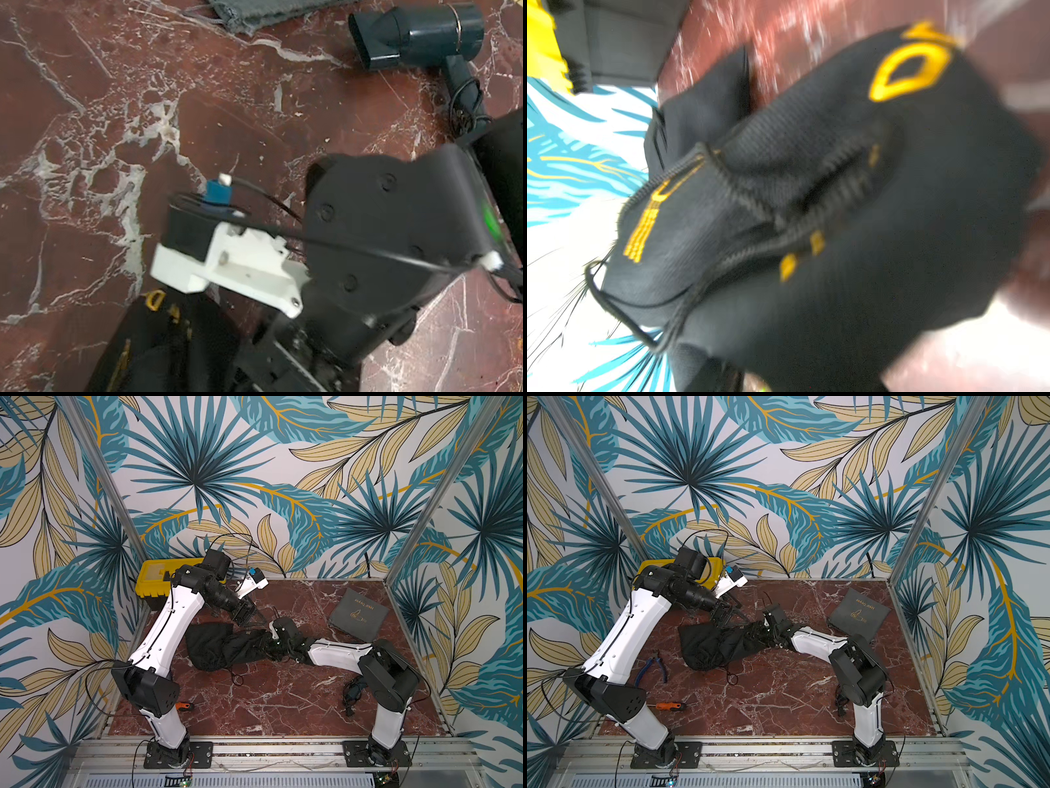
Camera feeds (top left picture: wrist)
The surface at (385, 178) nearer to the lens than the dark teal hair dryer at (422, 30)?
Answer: Yes
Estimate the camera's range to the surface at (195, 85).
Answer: Looks like 45.8 cm.
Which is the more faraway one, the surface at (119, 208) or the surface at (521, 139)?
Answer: The surface at (119, 208).
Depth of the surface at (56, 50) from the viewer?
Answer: It's roughly 45.0 cm from the lens.
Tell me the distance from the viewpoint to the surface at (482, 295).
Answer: That's 41.9 cm.
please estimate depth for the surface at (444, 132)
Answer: The camera is 48.5 cm from the surface at (444, 132).
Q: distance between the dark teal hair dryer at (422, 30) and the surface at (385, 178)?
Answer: I'd say 36.9 cm.
